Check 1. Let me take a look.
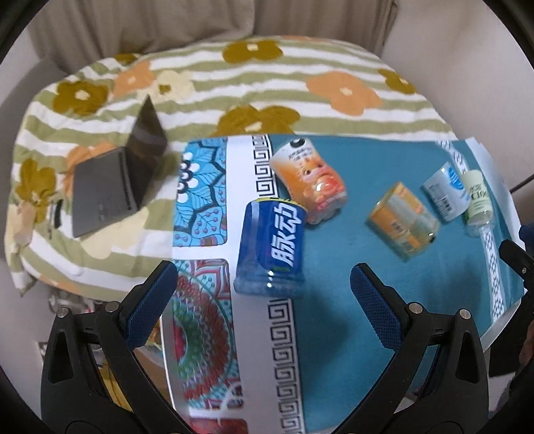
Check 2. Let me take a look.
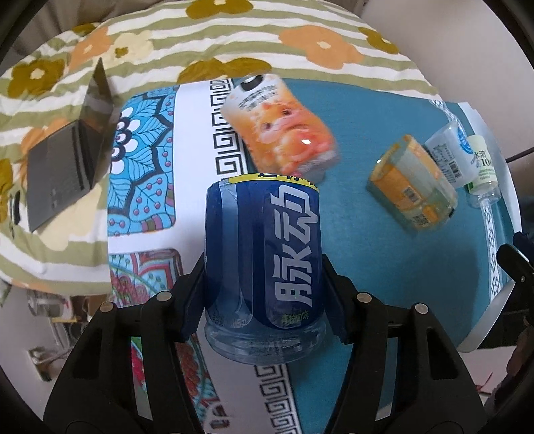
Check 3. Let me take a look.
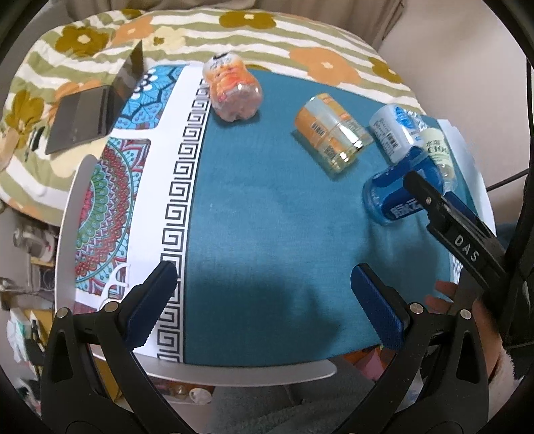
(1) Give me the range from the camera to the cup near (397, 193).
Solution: About 0.184 m
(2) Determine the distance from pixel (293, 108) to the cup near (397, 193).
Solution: About 0.182 m
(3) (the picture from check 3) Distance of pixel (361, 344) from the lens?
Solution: About 0.182 m
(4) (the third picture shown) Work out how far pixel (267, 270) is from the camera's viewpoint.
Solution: About 0.193 m
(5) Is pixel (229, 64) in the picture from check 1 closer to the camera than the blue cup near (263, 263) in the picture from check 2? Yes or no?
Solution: No
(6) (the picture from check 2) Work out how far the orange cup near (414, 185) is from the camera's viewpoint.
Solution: About 0.136 m
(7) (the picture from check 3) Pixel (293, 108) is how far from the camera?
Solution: About 0.262 m
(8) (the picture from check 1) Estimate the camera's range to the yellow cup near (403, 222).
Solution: About 0.193 m
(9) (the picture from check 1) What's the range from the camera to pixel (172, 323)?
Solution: About 0.181 m
